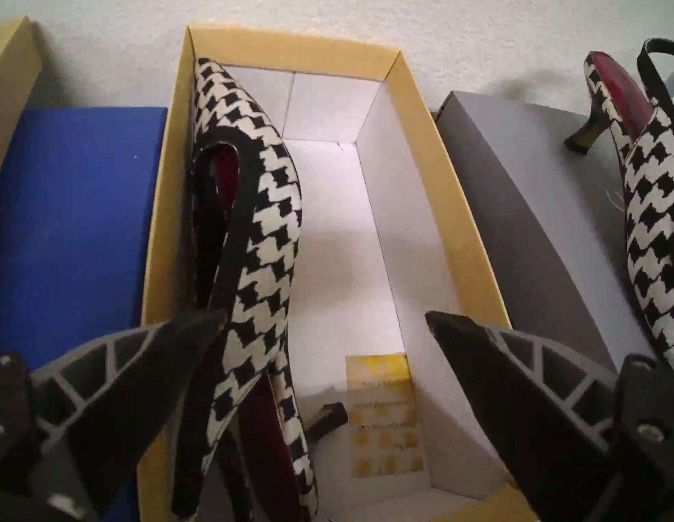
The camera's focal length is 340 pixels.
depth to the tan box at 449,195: 17.4 centimeters.
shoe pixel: 266,232
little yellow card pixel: 383,415
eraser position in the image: No eraser in view.
